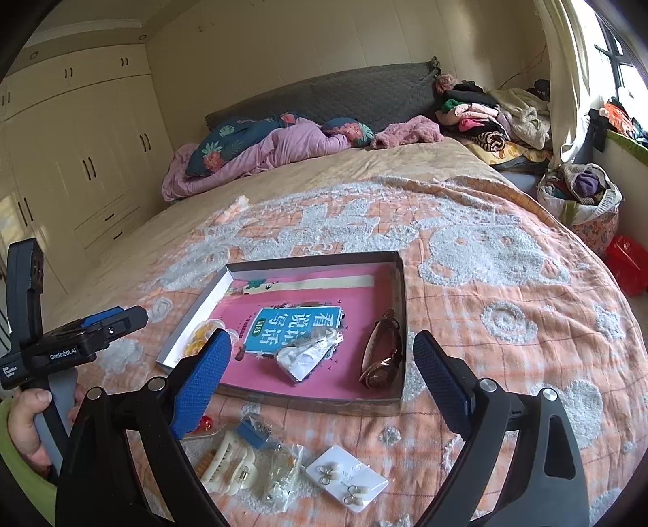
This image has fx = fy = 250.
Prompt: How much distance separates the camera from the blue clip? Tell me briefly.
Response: The z-distance from the camera to the blue clip is 17.8cm.

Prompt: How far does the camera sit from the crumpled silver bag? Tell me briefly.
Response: Seen from the camera, the crumpled silver bag lies at a depth of 24.7cm.

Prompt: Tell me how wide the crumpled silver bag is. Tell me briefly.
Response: A gripper closing on the crumpled silver bag needs an opening of about 3.3cm.

